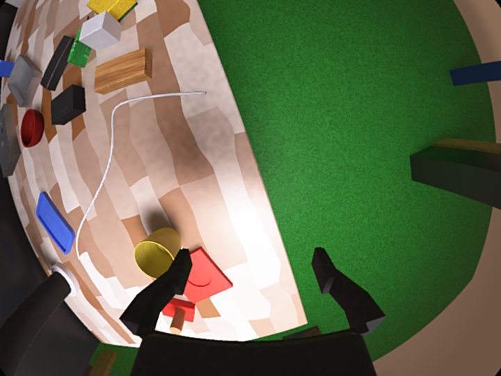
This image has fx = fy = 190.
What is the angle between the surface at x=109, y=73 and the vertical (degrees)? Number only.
90
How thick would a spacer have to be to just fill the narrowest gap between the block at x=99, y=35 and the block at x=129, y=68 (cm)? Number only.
4.7
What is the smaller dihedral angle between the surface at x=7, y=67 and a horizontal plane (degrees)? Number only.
90
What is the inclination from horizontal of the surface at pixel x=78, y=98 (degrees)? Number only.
90
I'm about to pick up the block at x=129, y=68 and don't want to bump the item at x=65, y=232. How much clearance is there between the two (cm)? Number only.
24.2
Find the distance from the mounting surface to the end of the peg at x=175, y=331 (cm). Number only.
4.6
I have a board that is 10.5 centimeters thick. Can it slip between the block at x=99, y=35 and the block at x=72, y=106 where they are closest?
Nope
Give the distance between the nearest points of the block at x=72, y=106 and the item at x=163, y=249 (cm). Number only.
22.3
